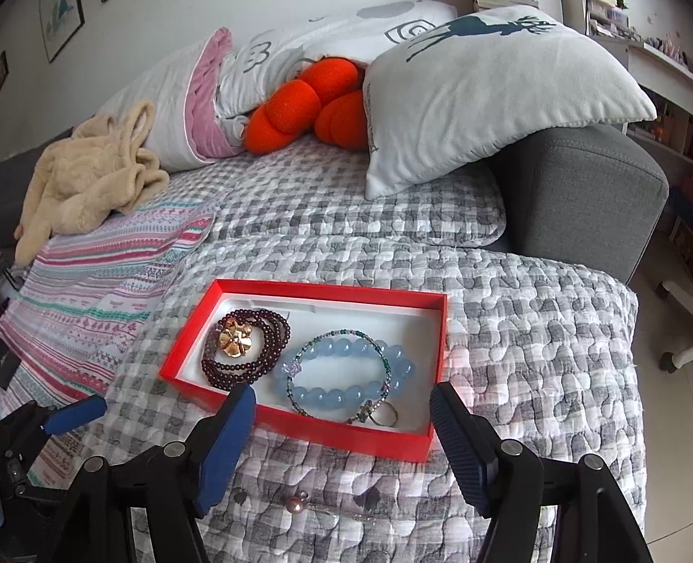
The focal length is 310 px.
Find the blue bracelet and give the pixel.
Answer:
(349, 371)

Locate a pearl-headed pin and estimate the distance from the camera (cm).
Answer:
(305, 502), 15.2 cm

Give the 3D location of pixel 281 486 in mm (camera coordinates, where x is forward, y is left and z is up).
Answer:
(161, 43, -131)

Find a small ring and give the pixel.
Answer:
[386,415]

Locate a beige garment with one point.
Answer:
(91, 182)

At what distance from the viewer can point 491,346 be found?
8.43 inches

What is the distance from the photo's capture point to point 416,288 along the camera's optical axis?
0.883 feet

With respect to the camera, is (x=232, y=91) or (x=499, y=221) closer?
(x=499, y=221)

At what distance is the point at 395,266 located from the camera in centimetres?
29.7

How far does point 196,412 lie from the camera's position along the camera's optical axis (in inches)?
8.26

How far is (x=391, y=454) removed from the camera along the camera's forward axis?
157mm

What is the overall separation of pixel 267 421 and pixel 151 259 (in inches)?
18.19

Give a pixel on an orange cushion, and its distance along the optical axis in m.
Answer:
[300,108], 0.575 m

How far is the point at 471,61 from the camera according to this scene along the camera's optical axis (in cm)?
26.7

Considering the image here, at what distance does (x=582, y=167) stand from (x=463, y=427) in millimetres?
293

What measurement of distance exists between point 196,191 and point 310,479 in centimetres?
69.3

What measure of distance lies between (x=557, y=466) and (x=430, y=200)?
1.224ft

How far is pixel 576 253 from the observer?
282 mm

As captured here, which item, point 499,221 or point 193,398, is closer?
point 193,398

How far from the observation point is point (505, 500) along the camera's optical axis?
1.94 inches

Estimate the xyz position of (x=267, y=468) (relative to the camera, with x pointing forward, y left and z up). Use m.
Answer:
(0.172, 0.053, -0.124)

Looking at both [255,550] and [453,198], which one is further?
[453,198]
